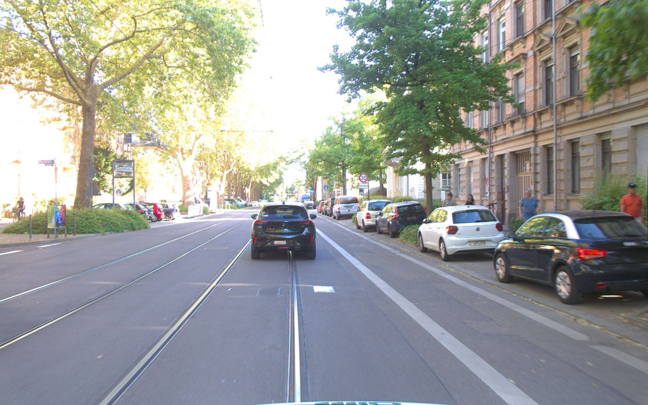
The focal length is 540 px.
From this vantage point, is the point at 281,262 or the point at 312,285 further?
the point at 281,262

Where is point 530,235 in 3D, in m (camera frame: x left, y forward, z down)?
(-3.77, 10.22, 0.65)

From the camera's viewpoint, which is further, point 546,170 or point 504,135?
point 504,135

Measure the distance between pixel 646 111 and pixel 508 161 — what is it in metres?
10.1

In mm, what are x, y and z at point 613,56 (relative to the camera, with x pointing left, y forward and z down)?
(-3830, 7358, -1842)

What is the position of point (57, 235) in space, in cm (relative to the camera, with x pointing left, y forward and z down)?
(1070, 2146, 137)

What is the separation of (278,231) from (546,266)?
639cm

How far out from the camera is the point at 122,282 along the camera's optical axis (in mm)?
10373

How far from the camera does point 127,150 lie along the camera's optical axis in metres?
76.7

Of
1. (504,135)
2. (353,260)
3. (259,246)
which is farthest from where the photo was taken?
(504,135)

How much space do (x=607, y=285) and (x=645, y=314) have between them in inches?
29.8

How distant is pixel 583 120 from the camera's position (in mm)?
20097

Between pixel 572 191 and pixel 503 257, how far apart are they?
468 inches

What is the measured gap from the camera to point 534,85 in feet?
78.9

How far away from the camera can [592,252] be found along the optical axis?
8.45m

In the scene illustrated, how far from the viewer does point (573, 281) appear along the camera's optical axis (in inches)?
340

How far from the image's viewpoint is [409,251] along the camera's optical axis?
59.1 feet

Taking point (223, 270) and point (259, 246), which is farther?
point (259, 246)

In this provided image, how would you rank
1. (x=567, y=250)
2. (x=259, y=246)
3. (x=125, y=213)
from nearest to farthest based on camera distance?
(x=567, y=250) → (x=259, y=246) → (x=125, y=213)

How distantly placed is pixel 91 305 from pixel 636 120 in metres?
16.7

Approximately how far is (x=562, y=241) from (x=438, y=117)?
13.1 metres

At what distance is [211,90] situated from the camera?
33.1 metres

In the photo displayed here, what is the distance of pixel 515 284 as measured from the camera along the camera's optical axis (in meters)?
10.8
